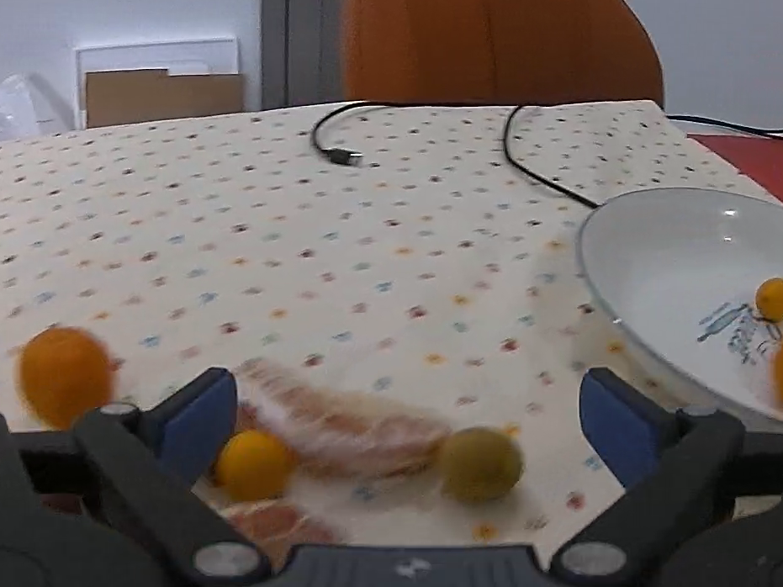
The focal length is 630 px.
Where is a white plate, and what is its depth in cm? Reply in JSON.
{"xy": [654, 248], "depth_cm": 33.2}
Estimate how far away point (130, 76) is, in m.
1.512
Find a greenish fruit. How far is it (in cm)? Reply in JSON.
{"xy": [479, 462], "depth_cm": 19.9}
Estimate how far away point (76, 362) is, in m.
0.206
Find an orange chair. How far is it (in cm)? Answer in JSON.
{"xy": [494, 29], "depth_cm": 73.9}
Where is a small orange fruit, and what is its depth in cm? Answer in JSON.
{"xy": [252, 462], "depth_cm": 19.3}
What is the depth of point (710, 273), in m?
0.332
